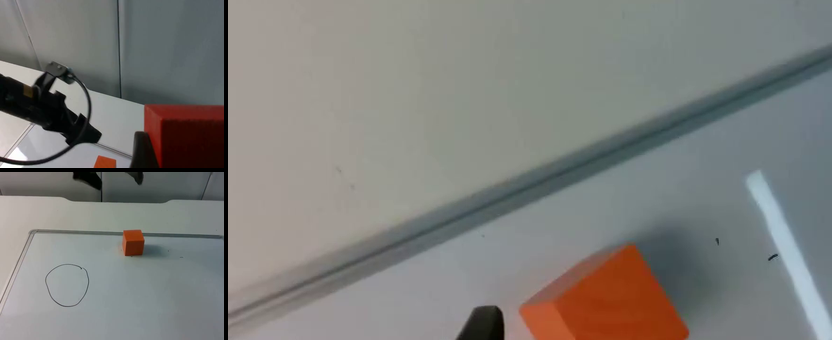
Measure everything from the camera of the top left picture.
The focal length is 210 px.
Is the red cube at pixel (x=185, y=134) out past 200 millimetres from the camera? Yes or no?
No.
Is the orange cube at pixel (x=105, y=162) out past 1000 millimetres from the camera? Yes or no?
No.
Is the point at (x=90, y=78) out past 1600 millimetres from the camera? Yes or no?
No.
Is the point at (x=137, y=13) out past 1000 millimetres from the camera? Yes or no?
No.
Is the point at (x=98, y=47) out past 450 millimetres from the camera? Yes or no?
Yes.
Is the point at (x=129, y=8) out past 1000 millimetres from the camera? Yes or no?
No.
